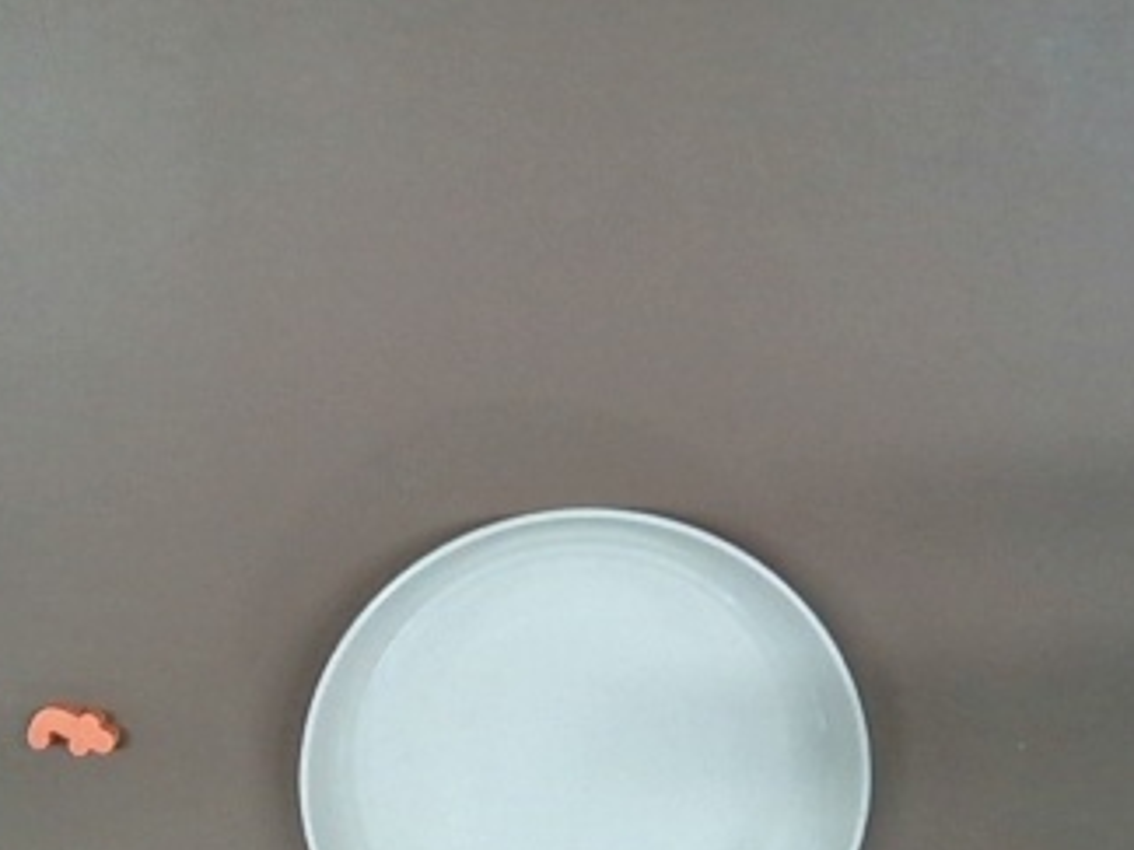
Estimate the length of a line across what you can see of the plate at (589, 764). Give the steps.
Actual size: about 19.9 cm
Opposite edges: (302, 778), (869, 778)
Size in pixels = 869 - 302 = 567 px
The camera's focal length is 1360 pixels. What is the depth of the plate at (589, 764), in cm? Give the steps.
Distance = focal length * actual size / size in pixels = 1360 * 19.9 / 567 = 47.7 cm
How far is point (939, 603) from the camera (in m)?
0.48
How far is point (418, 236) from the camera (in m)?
0.46
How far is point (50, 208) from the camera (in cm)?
46.1
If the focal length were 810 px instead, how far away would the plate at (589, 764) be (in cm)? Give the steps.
Distance = focal length * actual size / size in pixels = 810 * 19.9 / 567 = 28.4 cm
